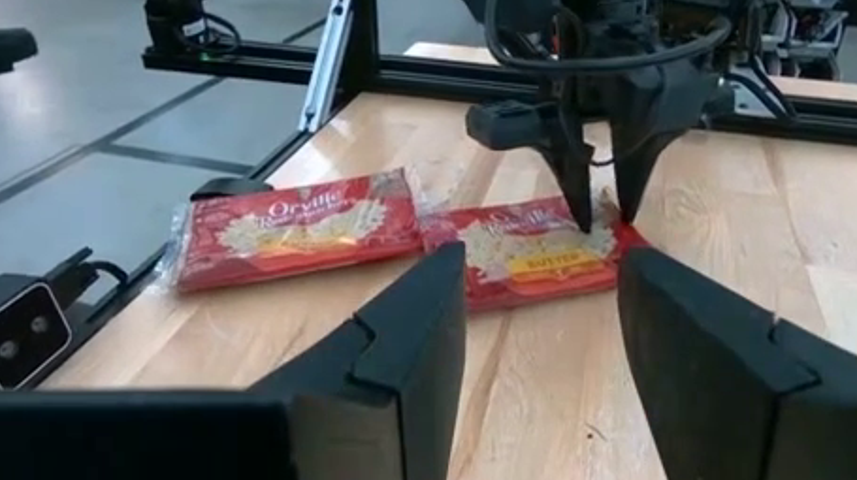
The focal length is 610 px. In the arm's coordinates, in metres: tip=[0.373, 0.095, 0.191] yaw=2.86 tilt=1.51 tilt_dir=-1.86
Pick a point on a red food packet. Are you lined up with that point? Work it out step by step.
Red food packet: pixel (258, 236)
Spot straight below the gripper: below the image
Offset right in the image ≈ -0.158 m
Offset up in the image ≈ 0.260 m
Image right, in the arm's axes = (cos(yaw), sin(yaw)) = (cos(2.86), sin(2.86)) = (-0.961, 0.278)
Image up, in the arm's axes = (-sin(yaw), cos(yaw)) = (-0.278, -0.961)
Move = offset right · image right + offset up · image up = -0.158 · (-0.961, 0.278) + 0.260 · (-0.278, -0.961) = (0.080, -0.294) m
Goal = tip + move = (0.373, 0.095) + (0.080, -0.294) = (0.453, -0.199) m
Length of the move = √(0.080² + (-0.294)²) = 0.305 m
Lined up (within 0.02 m)? 0.305 ≥ 0.02, so no
